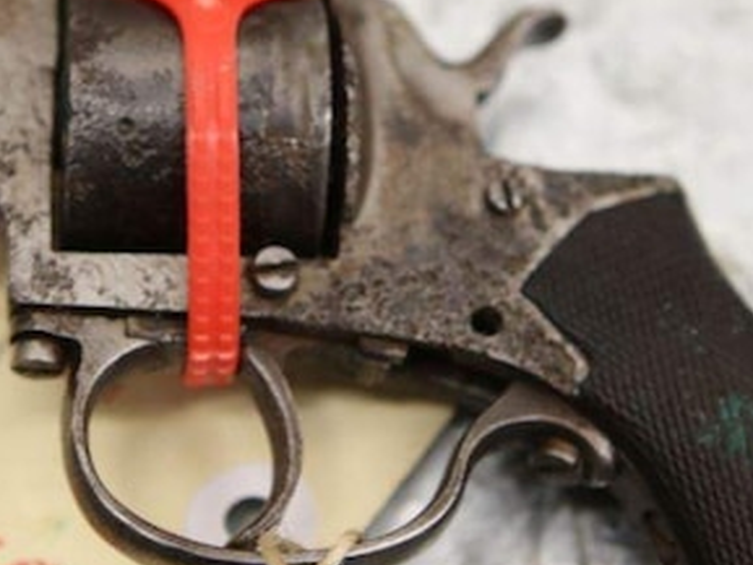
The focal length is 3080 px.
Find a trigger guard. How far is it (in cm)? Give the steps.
Position in the image: (285, 477)
Opposite edges: (76, 498), (613, 451)
Apparent size = sqrt((613 - 76)^2 + (498 - 451)^2) = 539 px
Real size: about 6.4 cm
Depth = focal length * real size / apparent size = 3080 * 6.4 / 539 = 36.6 cm
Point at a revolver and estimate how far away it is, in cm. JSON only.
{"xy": [418, 305], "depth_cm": 36.5}
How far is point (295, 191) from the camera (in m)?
0.362
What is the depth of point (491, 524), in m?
0.394
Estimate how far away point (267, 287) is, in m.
0.362
